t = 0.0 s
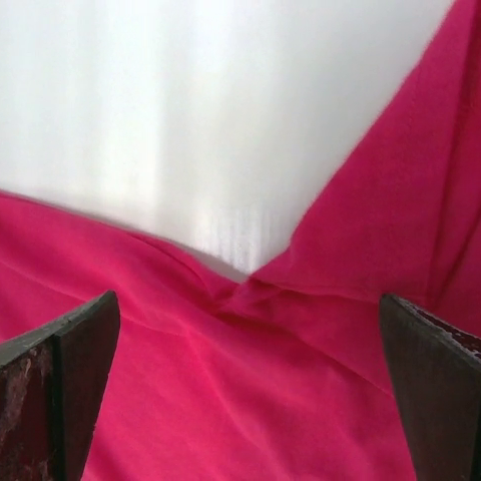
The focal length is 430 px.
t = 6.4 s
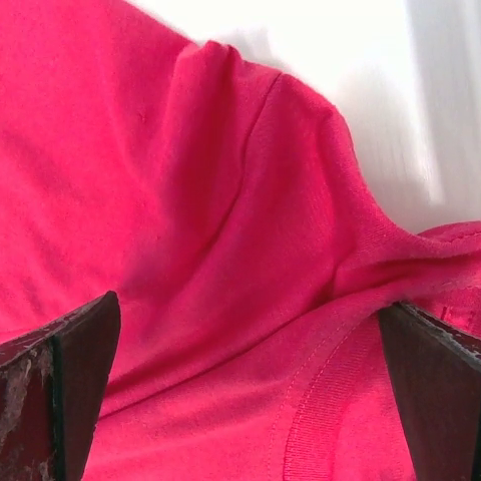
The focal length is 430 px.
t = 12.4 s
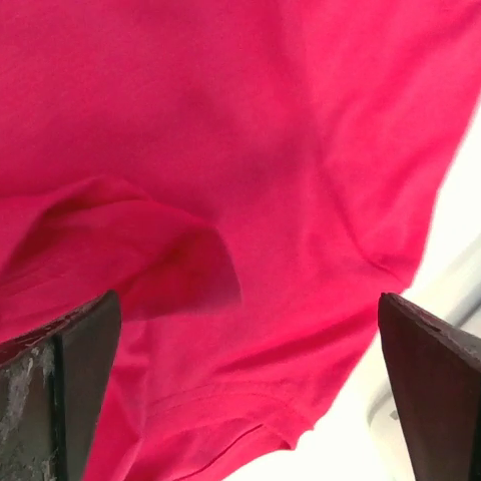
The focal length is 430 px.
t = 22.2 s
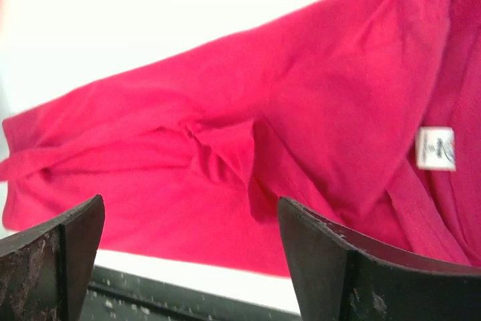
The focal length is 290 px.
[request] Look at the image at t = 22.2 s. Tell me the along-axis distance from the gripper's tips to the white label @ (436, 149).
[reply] 0.049 metres
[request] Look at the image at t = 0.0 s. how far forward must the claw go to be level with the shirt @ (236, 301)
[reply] 0.018 metres
